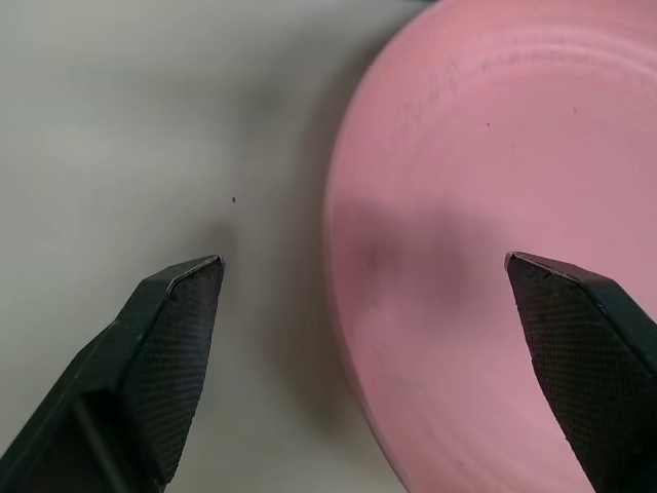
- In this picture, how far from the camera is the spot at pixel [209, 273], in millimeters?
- It's 90 millimeters away.
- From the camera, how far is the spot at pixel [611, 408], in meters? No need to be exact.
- Estimated at 0.07 meters.
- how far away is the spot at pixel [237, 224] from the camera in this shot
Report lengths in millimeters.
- That's 122 millimeters.
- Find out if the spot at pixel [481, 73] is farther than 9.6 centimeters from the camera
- yes
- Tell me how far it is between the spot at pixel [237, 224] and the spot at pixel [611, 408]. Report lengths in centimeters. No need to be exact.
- My estimate is 10 centimeters.
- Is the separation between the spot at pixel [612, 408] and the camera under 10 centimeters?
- yes
